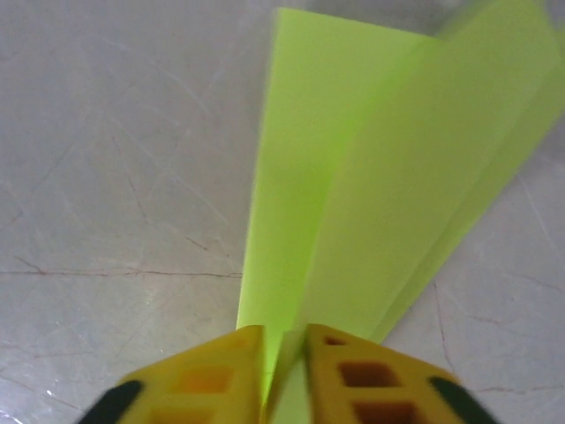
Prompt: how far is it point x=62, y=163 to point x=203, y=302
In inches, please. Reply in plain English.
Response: Around 2.1in.

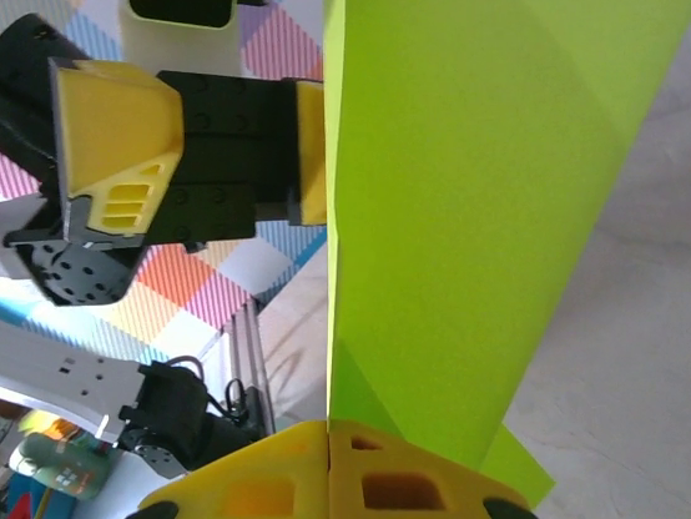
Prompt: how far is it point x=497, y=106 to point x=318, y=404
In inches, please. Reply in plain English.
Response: Around 17.3in.

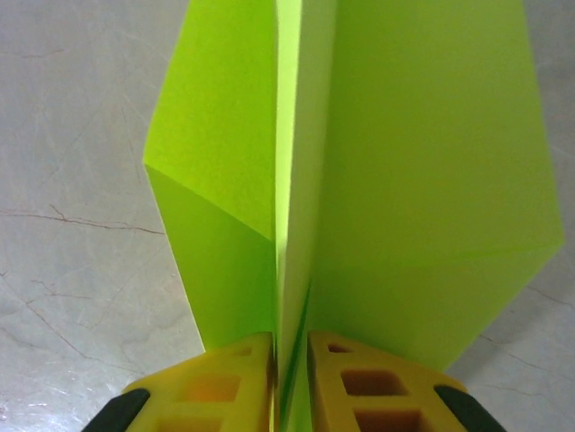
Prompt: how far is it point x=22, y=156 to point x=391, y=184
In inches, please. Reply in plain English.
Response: Around 4.8in.

